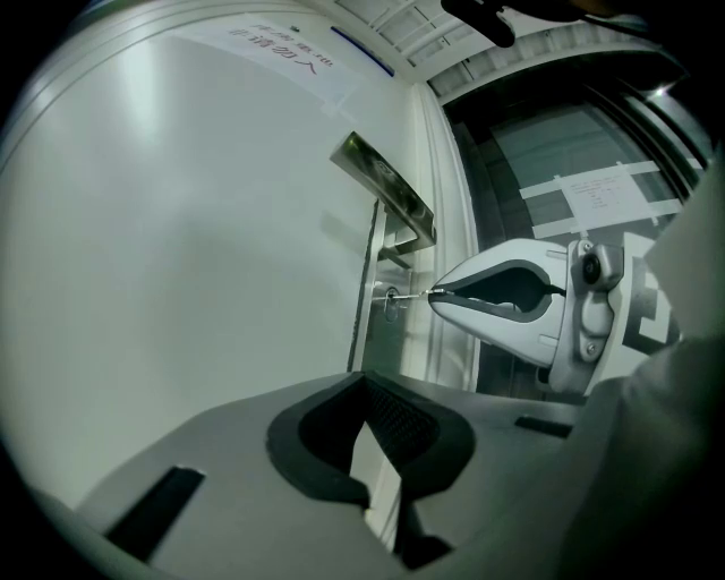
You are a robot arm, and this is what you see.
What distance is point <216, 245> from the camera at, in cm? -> 9 cm
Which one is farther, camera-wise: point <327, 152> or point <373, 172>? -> point <327, 152>
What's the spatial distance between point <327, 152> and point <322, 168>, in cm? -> 3 cm
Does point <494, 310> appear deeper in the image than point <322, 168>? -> nope
